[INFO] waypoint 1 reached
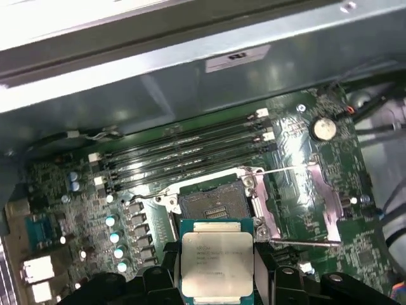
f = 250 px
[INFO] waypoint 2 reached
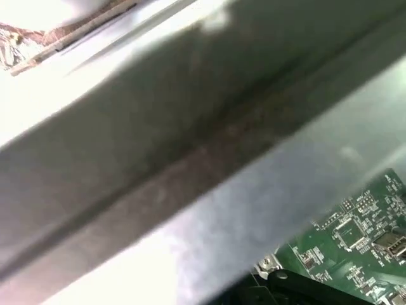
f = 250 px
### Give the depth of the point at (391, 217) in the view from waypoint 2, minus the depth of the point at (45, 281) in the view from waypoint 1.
-0.030 m

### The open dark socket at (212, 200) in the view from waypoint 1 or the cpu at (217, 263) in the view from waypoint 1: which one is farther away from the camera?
The open dark socket

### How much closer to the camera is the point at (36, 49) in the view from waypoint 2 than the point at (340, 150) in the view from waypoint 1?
0.036 m

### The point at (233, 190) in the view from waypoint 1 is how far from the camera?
0.225 m

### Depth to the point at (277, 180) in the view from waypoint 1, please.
0.229 m

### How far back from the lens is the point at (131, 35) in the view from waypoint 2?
0.200 m

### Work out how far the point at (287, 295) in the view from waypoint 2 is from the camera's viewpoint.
0.102 m

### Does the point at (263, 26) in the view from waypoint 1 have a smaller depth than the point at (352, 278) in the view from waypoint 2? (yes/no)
Yes

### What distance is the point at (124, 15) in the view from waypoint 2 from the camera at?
0.203 m

